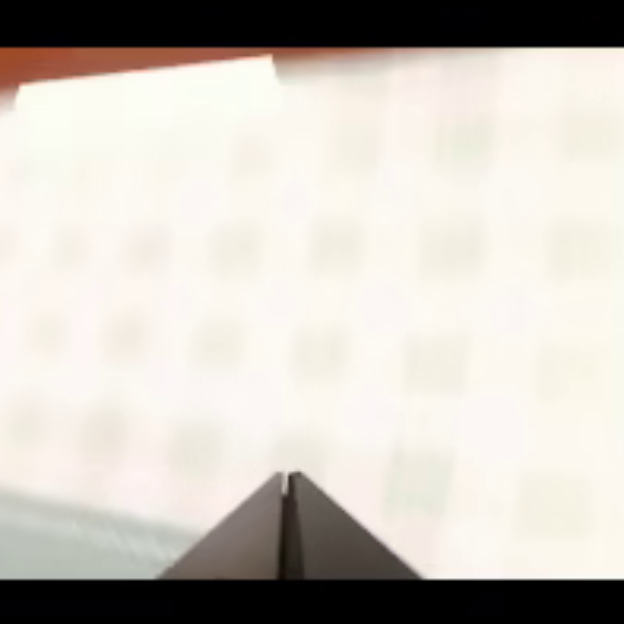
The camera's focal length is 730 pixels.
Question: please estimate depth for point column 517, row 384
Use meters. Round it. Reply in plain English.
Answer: Along the camera's viewing axis, point column 517, row 384 is 0.44 meters out.

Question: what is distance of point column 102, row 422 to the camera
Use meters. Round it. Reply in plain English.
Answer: The range from the camera to point column 102, row 422 is 0.55 meters.

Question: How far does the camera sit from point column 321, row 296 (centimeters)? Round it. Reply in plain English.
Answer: Relative to the camera, point column 321, row 296 sits at a depth of 50 centimeters.

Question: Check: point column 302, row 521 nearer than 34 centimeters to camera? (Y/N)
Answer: Y.

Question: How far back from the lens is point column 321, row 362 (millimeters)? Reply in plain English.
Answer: From the viewpoint of this photo, point column 321, row 362 is 496 millimeters away.

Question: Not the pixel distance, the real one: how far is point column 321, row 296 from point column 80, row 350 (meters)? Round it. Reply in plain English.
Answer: Straight-line distance, point column 321, row 296 to point column 80, row 350: 0.21 meters.

